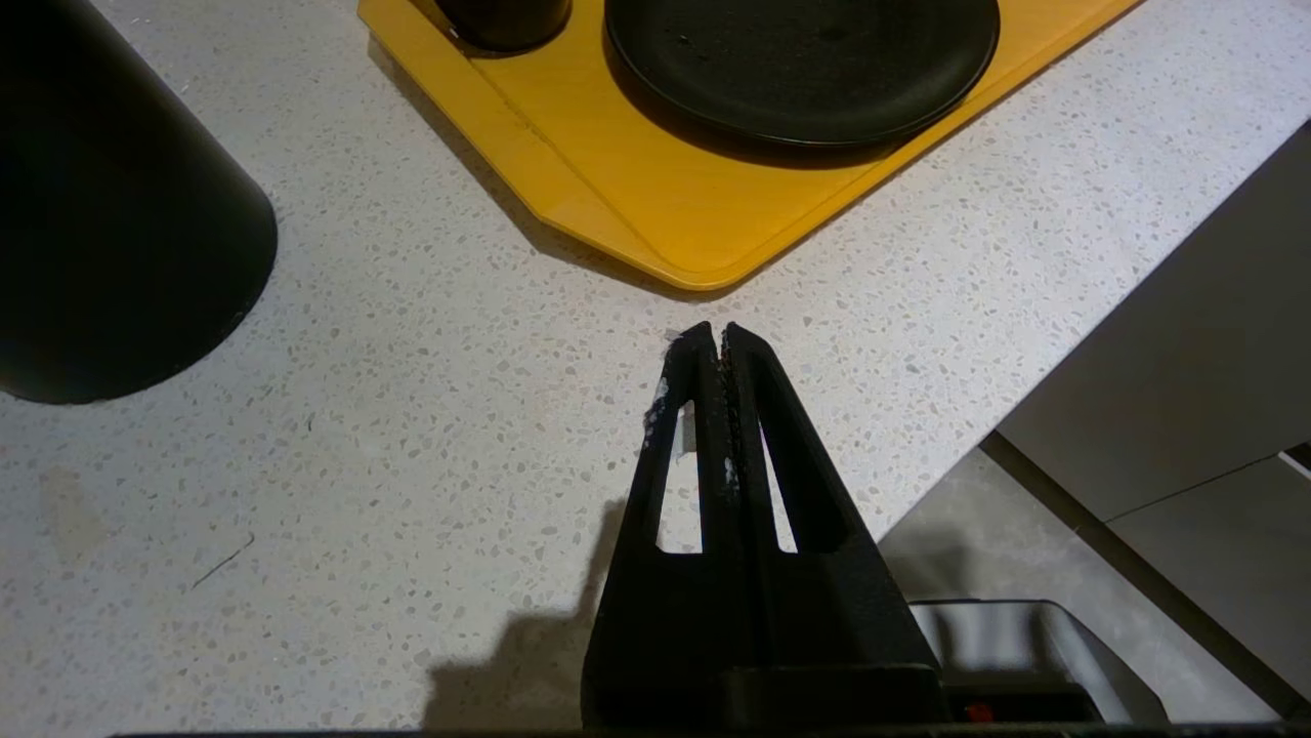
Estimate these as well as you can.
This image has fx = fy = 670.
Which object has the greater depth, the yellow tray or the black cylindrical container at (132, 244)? yellow tray
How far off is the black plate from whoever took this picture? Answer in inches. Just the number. 13.3
